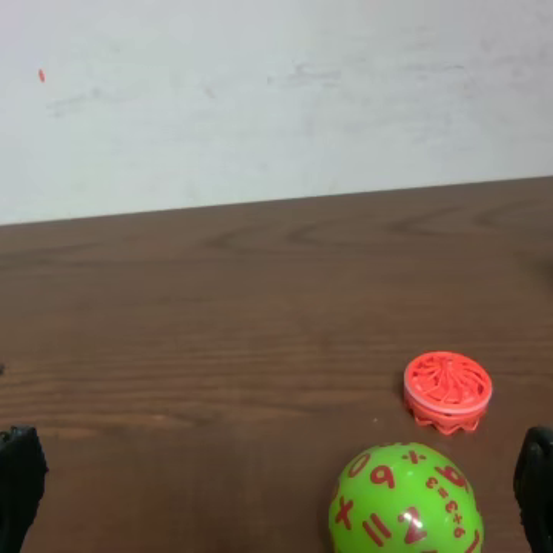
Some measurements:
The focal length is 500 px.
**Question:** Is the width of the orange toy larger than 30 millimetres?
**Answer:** yes

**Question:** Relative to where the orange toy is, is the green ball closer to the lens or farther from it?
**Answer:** closer

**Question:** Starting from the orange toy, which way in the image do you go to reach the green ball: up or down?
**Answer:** down

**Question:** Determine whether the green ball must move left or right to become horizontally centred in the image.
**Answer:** left

